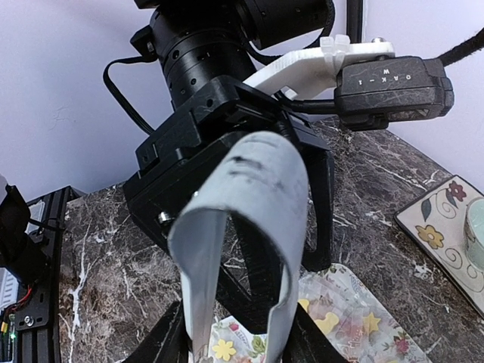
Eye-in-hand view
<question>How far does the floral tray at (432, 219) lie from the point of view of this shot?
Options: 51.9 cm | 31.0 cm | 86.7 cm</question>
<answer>31.0 cm</answer>
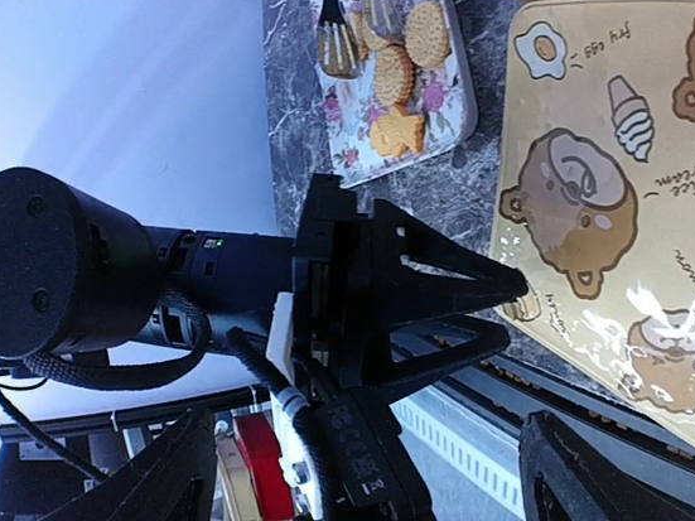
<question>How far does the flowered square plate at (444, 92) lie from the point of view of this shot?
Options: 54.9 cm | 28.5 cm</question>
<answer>28.5 cm</answer>
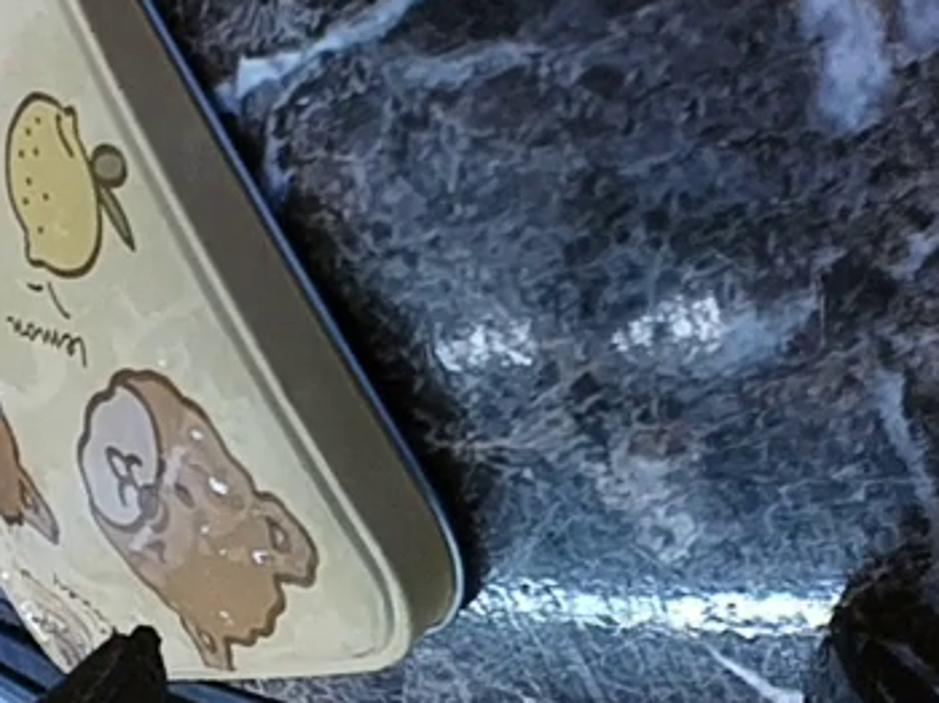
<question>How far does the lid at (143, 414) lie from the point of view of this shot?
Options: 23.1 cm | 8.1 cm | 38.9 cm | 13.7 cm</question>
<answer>13.7 cm</answer>
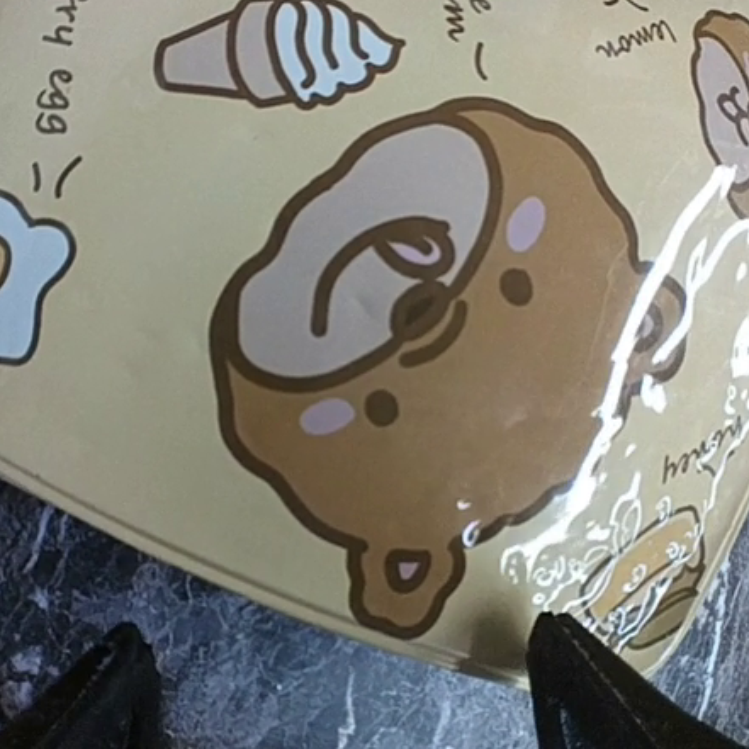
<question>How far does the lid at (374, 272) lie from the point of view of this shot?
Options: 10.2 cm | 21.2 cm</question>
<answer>10.2 cm</answer>
